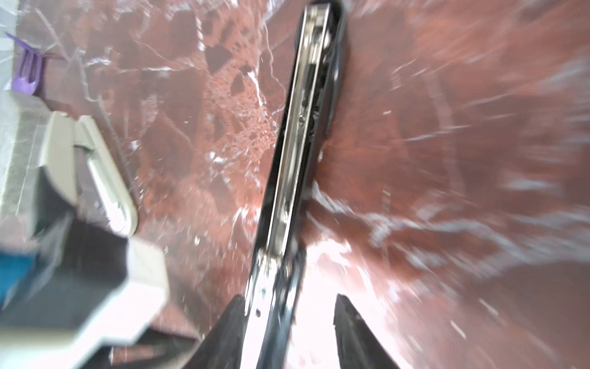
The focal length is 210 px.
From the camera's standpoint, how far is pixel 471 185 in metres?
0.11

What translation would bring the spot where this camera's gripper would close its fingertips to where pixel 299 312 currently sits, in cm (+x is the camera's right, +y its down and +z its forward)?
(0.9, 3.3, 5.3)

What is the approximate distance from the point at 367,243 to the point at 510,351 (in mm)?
79

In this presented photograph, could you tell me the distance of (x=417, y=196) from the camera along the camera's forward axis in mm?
117

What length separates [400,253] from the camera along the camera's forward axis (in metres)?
0.12

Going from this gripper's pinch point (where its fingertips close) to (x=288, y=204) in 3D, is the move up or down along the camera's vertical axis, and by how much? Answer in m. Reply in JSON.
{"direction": "up", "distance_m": 0.040}

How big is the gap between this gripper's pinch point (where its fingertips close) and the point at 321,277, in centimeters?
5.2

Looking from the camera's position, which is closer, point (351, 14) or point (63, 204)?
point (351, 14)

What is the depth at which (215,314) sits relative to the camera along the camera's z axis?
17.8 centimetres

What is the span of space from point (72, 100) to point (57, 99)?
4.5 cm

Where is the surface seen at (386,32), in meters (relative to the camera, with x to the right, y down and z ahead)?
(0.059, -0.085, 0.123)

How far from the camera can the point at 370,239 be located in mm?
127

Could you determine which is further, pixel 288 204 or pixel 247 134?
pixel 247 134

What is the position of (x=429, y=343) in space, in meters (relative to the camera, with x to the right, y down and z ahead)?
(0.079, 0.082, 0.116)

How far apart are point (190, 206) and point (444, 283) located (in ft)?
0.63

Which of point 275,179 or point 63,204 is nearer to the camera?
point 275,179

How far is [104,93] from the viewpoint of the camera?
0.803ft

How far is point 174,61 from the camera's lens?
0.20 m

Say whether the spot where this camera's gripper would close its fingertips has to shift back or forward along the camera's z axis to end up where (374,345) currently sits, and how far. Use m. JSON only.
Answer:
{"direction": "back", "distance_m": 0.029}

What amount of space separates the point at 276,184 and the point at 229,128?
7.5 centimetres

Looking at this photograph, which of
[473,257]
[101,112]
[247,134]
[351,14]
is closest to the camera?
[473,257]

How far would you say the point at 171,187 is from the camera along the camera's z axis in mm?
199

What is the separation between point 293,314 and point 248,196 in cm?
8.7

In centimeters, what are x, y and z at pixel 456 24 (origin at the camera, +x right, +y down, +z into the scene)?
(8.9, -7.9, 10.9)

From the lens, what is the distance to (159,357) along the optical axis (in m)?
0.16

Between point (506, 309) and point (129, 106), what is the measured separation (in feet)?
1.10

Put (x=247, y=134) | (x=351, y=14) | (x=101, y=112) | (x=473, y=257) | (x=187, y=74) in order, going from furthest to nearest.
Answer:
(x=101, y=112), (x=187, y=74), (x=247, y=134), (x=351, y=14), (x=473, y=257)
